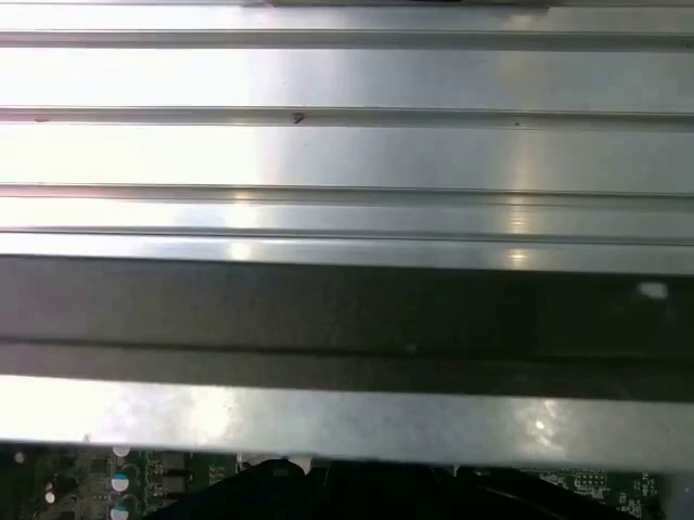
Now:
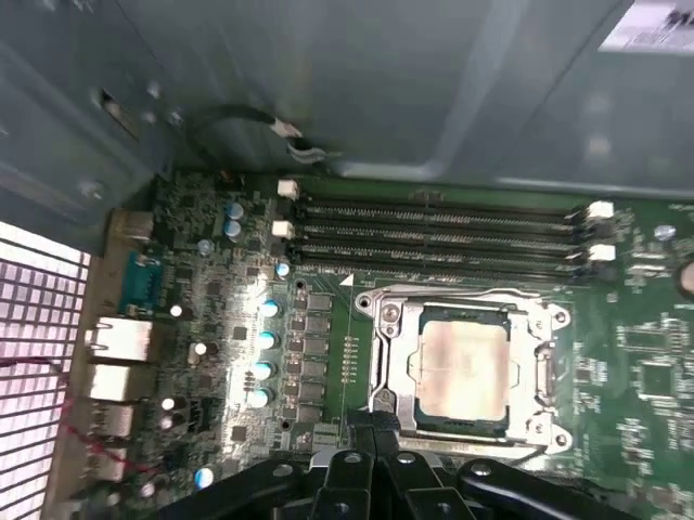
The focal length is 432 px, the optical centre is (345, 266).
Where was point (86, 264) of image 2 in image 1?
out of view
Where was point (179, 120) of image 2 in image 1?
out of view
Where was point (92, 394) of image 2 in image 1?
out of view
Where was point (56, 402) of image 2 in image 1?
out of view
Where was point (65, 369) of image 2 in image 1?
out of view
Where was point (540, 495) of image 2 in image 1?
on the gripper
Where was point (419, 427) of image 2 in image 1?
out of view
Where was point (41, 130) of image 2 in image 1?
out of view
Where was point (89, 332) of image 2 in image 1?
out of view
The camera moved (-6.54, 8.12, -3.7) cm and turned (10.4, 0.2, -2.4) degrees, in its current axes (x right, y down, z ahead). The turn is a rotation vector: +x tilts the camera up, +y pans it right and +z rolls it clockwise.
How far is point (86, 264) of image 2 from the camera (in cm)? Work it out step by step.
Match in image 1: out of view, so can't triangulate
Depth ≈ 17.8 cm
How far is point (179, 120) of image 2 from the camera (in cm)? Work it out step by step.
Match in image 1: out of view, so can't triangulate
Depth ≈ 17.6 cm
